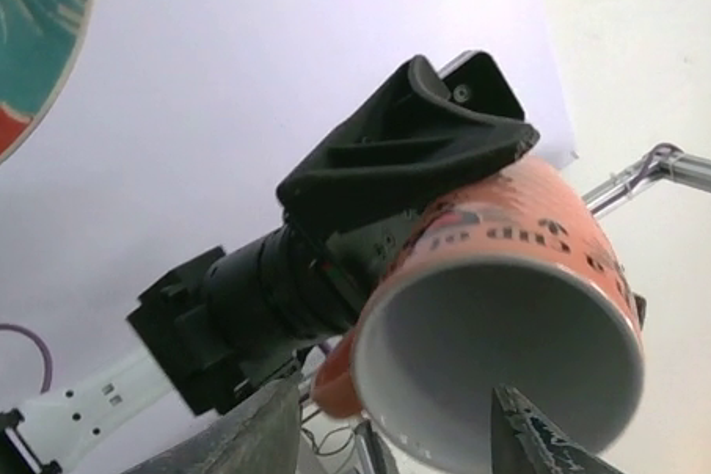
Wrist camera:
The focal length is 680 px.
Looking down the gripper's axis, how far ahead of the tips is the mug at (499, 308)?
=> 3.5 centimetres.
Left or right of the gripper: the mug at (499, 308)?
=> Right.
